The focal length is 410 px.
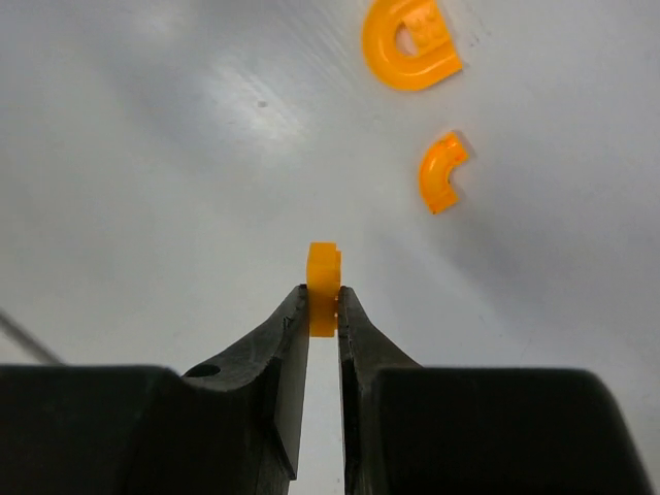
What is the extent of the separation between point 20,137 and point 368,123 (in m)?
0.226

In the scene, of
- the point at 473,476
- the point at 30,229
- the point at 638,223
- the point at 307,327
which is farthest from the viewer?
the point at 30,229

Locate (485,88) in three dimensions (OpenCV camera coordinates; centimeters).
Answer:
(7.3, -7.8, 19.9)

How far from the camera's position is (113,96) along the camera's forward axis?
0.775ft

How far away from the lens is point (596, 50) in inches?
7.25

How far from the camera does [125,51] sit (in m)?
0.225

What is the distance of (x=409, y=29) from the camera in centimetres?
18.8

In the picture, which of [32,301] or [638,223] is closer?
[638,223]

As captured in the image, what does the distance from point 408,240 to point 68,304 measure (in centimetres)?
26.3

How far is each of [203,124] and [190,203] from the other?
5.1 cm

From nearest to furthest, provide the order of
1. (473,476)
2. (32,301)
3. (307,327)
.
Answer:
1. (473,476)
2. (307,327)
3. (32,301)

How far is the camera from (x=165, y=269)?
27.8 cm

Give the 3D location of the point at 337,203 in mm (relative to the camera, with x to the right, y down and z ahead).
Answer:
(0, -24, 236)

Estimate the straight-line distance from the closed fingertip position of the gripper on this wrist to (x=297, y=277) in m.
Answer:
0.113

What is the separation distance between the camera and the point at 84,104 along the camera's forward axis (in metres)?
0.242

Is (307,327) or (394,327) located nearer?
(307,327)

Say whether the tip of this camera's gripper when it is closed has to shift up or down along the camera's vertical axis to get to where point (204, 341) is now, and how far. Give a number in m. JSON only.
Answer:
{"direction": "down", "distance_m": 0.052}

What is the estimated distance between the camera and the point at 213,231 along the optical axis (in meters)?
0.259

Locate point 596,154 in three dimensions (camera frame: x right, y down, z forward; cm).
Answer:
(12.9, -4.6, 20.1)

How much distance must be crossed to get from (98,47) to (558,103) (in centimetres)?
24.9

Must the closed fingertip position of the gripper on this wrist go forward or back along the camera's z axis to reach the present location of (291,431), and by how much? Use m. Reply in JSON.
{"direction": "back", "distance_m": 0.051}

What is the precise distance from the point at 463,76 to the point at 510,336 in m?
0.155

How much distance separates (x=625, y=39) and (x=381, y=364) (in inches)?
7.73

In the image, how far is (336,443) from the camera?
31.2cm

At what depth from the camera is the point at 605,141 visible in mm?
198

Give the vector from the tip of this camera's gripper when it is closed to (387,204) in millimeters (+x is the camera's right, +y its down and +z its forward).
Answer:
(33, -42, 82)
